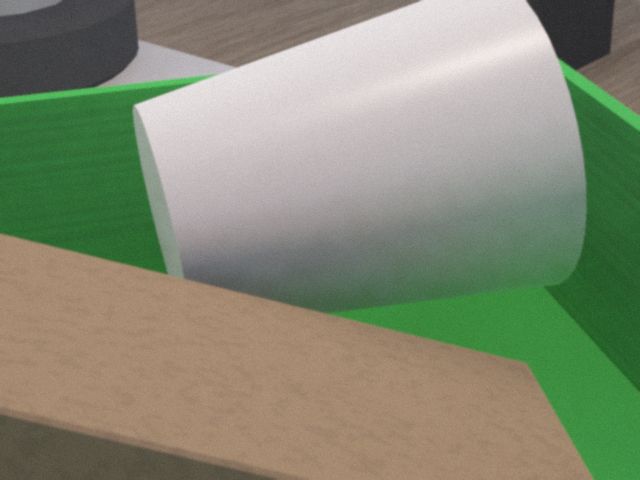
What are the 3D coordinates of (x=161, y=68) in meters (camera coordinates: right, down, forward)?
(-0.076, -0.083, 0.608)

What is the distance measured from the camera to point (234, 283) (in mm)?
295

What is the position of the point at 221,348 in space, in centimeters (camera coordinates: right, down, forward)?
(-1.8, 2.0, 23.5)

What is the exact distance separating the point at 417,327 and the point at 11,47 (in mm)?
259

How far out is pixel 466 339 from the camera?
37.4 cm

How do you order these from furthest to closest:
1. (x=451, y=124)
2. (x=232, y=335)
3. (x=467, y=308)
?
(x=467, y=308) → (x=451, y=124) → (x=232, y=335)

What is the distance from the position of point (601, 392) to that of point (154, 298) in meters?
0.15

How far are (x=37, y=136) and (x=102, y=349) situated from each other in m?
0.16

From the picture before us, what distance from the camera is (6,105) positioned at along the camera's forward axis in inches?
13.96

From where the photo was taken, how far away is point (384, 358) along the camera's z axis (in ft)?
0.84

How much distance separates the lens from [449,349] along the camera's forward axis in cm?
27.4

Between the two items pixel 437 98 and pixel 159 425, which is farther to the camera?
pixel 437 98

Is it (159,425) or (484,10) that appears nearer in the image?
(159,425)

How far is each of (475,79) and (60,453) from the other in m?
0.15

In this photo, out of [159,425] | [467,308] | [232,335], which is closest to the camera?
[159,425]

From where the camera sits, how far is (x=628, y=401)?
1.126 feet

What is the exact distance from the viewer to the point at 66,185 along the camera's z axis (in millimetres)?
370

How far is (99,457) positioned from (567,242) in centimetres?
15.6

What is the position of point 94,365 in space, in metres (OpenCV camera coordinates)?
(-0.037, 0.021, 0.209)

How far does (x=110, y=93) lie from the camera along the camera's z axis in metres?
0.36

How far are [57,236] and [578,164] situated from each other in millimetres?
162

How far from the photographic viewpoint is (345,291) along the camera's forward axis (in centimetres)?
30.5

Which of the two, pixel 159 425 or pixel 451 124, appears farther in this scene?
pixel 451 124
